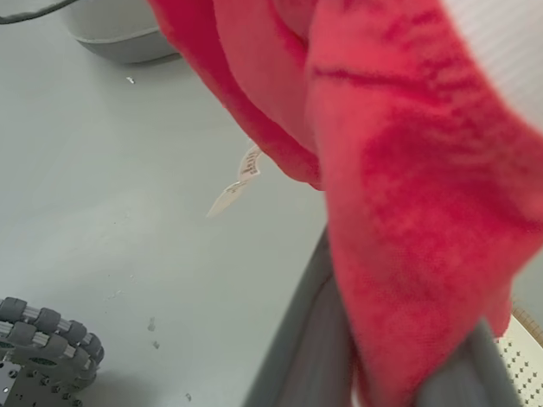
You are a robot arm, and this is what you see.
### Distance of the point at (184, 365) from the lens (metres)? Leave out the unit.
0.487

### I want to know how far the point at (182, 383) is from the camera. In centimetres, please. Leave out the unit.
47.7

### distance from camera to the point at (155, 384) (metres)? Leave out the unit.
0.479

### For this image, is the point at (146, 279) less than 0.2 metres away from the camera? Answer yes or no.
no

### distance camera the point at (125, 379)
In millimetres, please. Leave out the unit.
482

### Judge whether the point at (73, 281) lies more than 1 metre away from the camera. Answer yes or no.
no

